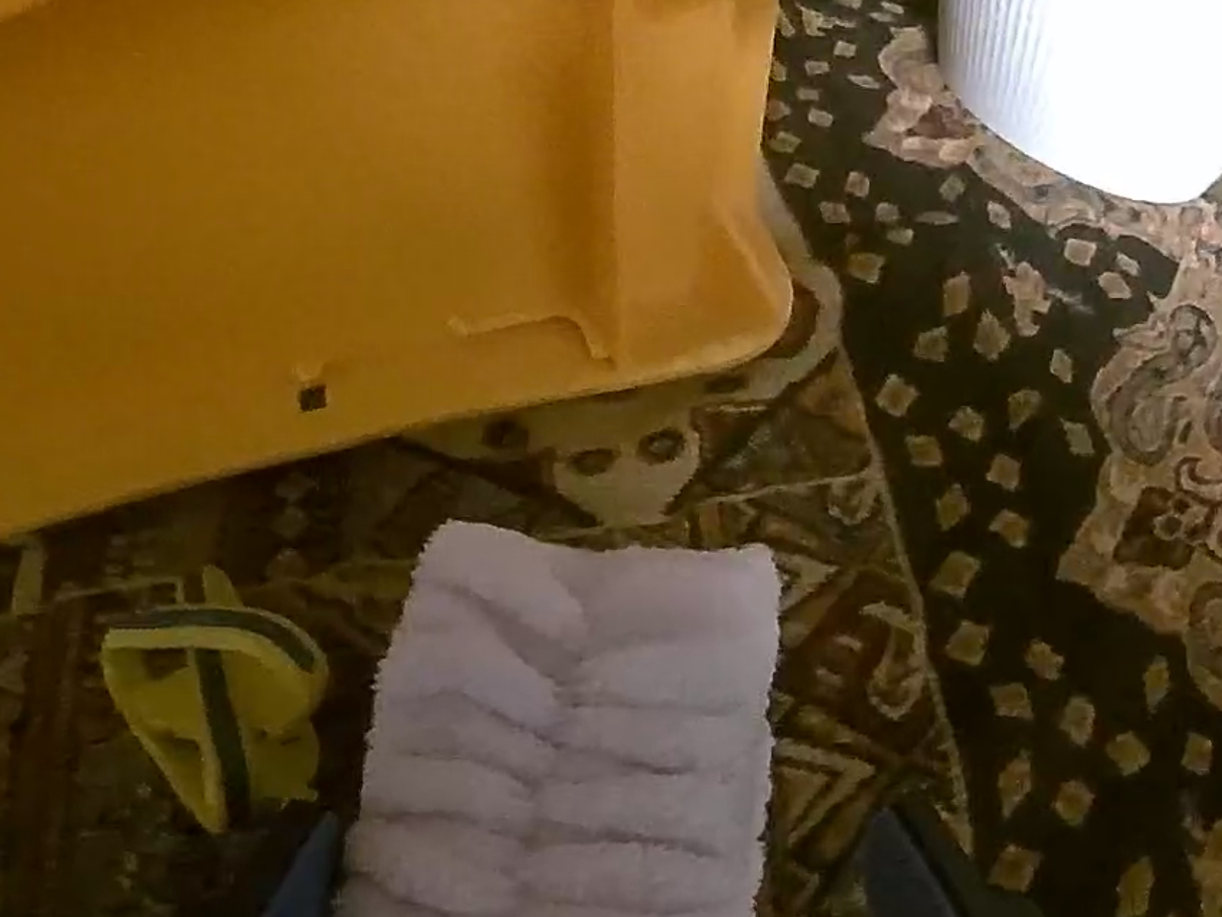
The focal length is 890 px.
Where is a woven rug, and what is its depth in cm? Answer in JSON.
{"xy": [1093, 508], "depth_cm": 17.2}
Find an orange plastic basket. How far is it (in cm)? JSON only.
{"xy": [5, 216], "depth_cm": 10.9}
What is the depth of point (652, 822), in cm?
10.7
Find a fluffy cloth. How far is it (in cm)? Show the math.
Location: (564, 780)
Edge pixels: (363, 788), (760, 852)
Apparent size = √((760 − 363)² + (852 − 788)²) = 402 px
Physical size ≈ 5.3 cm
Depth = focal length × physical size / apparent size = 890 × 5.3 / 402 = 11.7 cm
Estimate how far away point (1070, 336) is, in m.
0.194
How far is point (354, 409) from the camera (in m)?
0.167
